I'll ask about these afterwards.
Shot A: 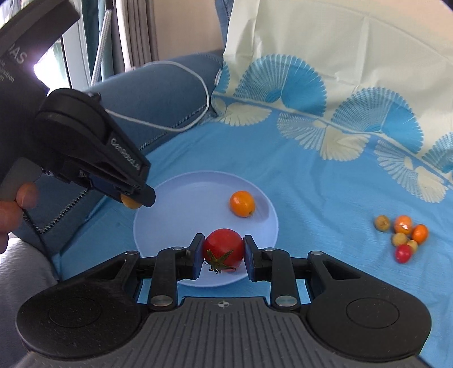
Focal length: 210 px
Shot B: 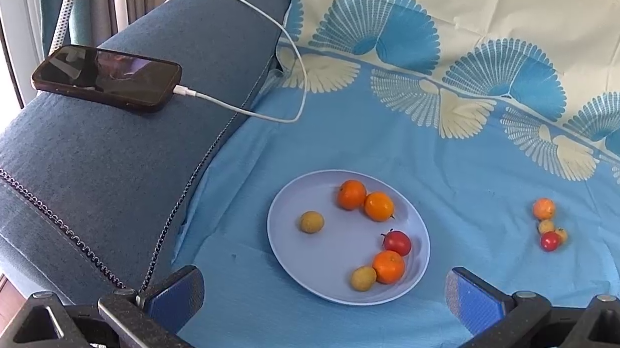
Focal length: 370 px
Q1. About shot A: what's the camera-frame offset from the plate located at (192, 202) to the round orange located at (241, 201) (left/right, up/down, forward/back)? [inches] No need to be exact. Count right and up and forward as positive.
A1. 3, 0, -1

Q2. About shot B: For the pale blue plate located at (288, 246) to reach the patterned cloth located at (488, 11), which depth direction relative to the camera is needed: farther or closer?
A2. farther

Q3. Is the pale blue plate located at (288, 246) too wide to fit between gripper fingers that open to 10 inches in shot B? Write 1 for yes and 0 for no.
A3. 0

